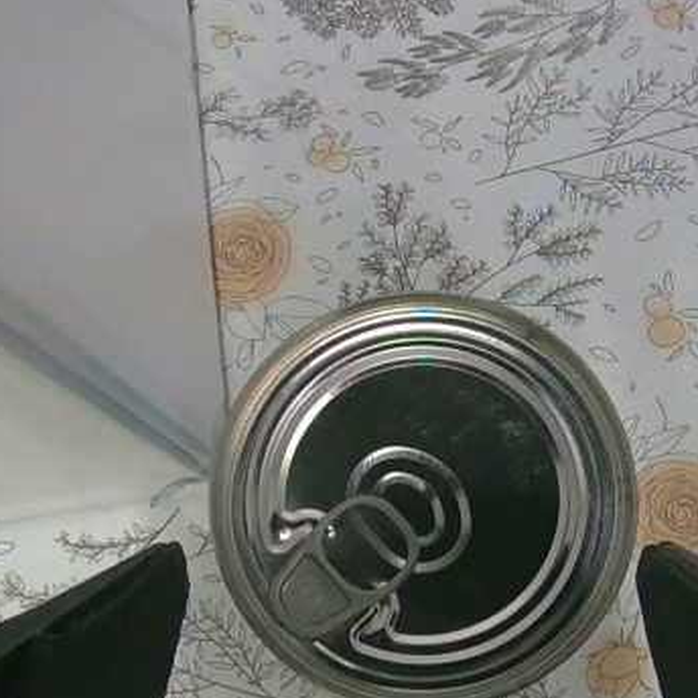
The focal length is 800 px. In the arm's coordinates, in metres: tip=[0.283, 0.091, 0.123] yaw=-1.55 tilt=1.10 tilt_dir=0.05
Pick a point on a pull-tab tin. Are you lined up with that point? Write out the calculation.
Pull-tab tin: pixel (425, 481)
Spot straight below the gripper: (415, 564)
Error right in the image: about 0.002 m
Error up in the image: about 0.016 m
Image right, in the arm's axes = (cos(yaw), sin(yaw)) = (cos(-1.55), sin(-1.55)) = (0.021, -1.000)
Image up, in the arm's axes = (-sin(yaw), cos(yaw)) = (1.000, 0.021)
Move = error right * image right + error up * image up = 0.002 * (0.021, -1.000) + 0.016 * (1.000, 0.021) = (0.016, -0.002) m
Goal = tip + move = (0.283, 0.091) + (0.016, -0.002) = (0.299, 0.089) m
Distance to move = sqrt(0.016^2 + (-0.002)^2) = 0.016 m
Lined up (within 0.02 m)? 0.016 < 0.02, so yes
